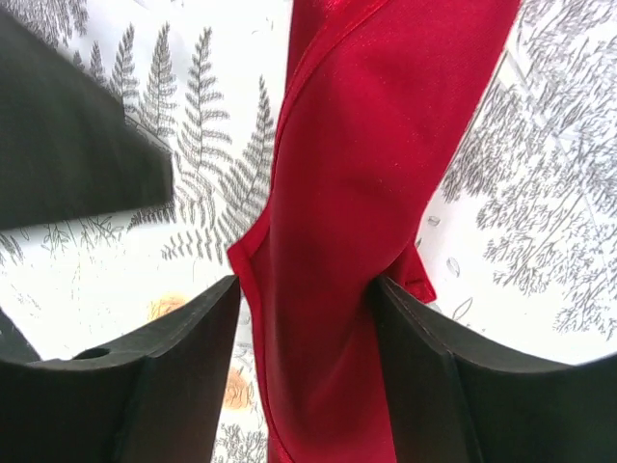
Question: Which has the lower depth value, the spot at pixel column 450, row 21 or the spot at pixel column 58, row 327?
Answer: That would be the spot at pixel column 450, row 21.

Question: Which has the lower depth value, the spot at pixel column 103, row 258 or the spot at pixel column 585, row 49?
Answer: That would be the spot at pixel column 585, row 49.

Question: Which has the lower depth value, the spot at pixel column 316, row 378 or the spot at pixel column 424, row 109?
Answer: That would be the spot at pixel column 424, row 109.

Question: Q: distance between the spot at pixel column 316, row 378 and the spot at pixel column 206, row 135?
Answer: About 109 millimeters.

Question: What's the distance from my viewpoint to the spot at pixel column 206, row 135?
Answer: It's about 160 millimeters away.

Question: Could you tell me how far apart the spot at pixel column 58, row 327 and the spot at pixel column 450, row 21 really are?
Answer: Roughly 258 millimeters.

